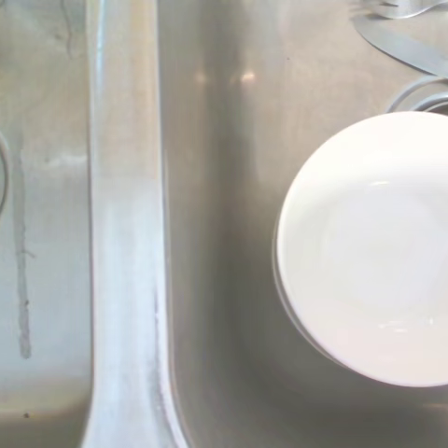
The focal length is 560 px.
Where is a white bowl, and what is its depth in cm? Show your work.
Position in the image: (411, 257)
Edge pixels: (380, 380), (446, 117)
Apparent size = sqrt((446 - 380)^2 + (380 - 117)^2) = 271 px
Real size ≈ 15.8 cm
Depth = focal length * real size / apparent size = 560 * 15.8 / 271 = 32.6 cm
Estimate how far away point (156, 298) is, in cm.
22.4
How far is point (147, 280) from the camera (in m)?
0.22
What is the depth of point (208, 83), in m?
0.42
